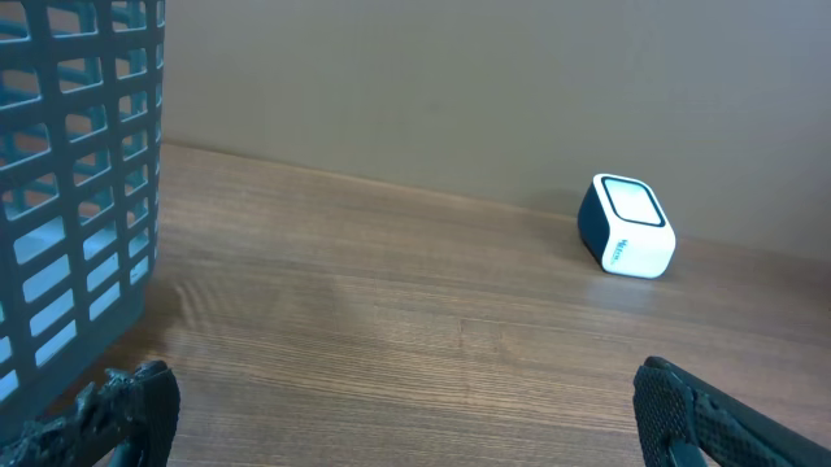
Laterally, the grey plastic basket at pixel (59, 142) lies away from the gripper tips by sixteen centimetres left.
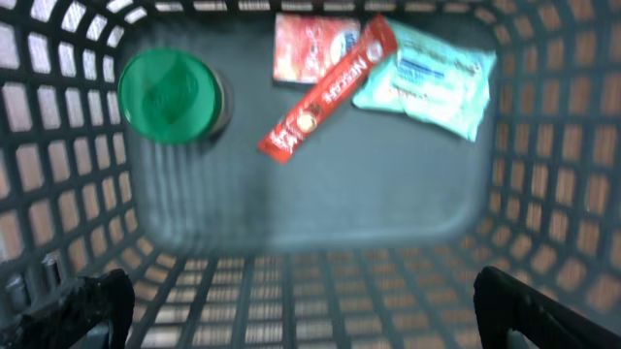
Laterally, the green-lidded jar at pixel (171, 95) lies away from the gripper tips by ten centimetres left.
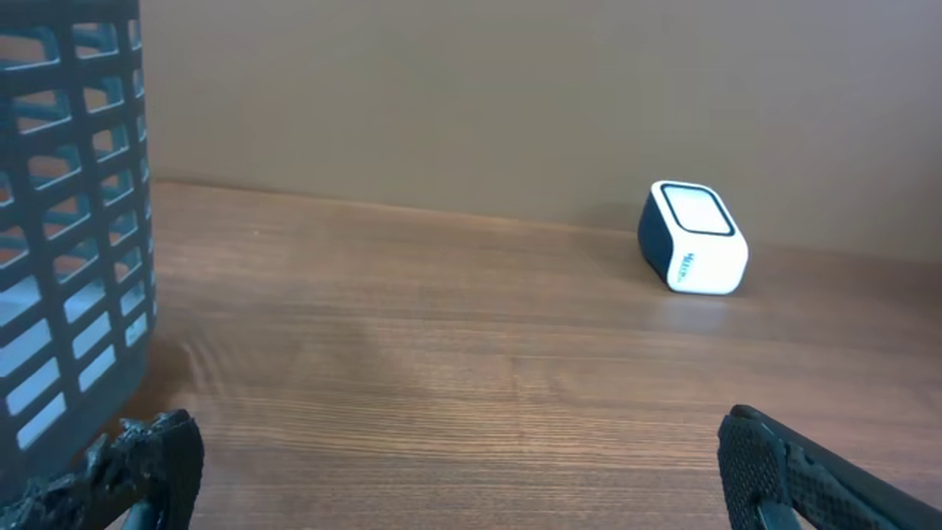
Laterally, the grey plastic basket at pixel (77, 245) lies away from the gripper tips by eighteen centimetres left.
